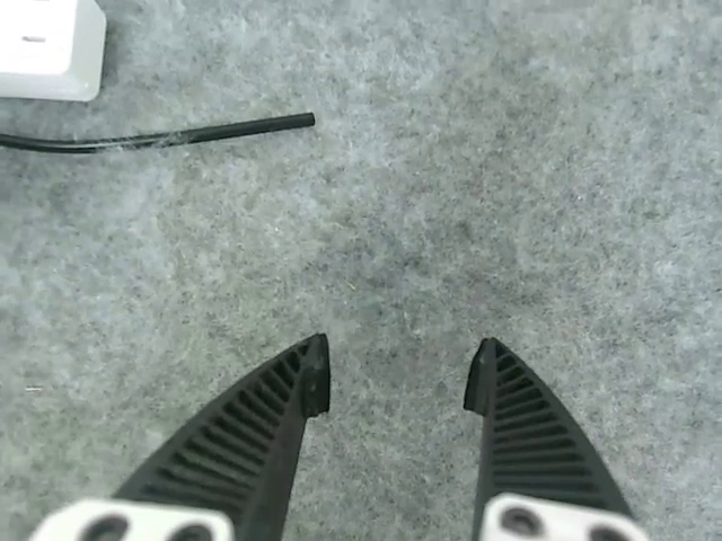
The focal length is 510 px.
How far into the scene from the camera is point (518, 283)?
165 mm

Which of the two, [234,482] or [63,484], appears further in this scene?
[63,484]

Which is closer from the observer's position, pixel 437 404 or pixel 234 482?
pixel 234 482

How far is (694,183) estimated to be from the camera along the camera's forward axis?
17.2 cm

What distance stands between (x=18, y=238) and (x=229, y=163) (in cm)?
6.6

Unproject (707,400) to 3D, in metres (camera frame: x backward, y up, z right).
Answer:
(-0.168, -0.044, 0.115)

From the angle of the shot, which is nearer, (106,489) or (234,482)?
(234,482)

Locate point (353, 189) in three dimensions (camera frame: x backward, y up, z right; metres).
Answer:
(-0.162, 0.024, -0.001)

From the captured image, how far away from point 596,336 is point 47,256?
17.2cm

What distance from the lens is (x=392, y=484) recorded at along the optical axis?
6.20 inches

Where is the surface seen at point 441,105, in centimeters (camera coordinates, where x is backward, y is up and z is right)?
(-16.6, 5.2, 2.8)

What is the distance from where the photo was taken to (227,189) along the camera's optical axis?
15.9 cm

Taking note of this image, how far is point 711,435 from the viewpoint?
0.548 ft

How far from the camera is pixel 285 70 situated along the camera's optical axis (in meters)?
0.16

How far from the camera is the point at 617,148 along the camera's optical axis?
0.17 m

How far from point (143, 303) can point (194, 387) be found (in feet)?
0.10

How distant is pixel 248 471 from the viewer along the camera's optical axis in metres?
0.09

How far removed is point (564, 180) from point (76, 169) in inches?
6.04

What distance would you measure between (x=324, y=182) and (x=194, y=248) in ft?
0.15

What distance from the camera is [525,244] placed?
0.17 meters

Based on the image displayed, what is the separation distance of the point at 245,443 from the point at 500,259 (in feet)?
0.34
